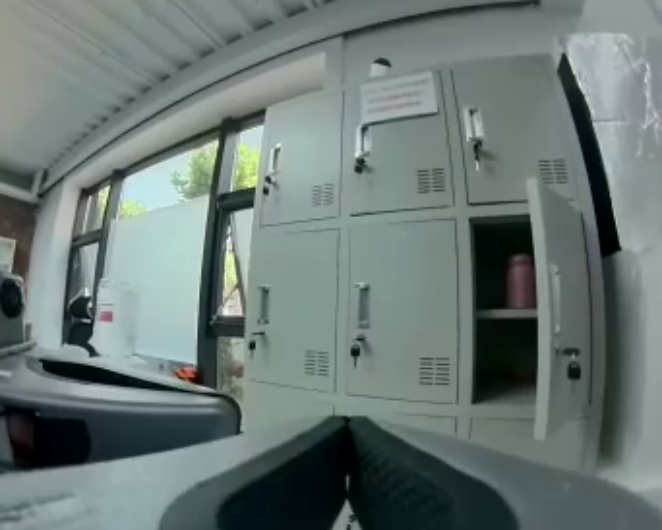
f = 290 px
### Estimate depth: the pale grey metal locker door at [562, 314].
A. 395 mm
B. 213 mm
A. 395 mm

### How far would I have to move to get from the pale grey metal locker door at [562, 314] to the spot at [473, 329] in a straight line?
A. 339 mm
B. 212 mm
B. 212 mm

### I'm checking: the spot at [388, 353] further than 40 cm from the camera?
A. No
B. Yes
B. Yes

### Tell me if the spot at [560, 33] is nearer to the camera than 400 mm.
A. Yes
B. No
B. No

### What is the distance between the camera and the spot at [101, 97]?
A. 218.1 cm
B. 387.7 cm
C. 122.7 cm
A. 218.1 cm

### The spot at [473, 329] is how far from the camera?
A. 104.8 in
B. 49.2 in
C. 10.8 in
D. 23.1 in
D. 23.1 in

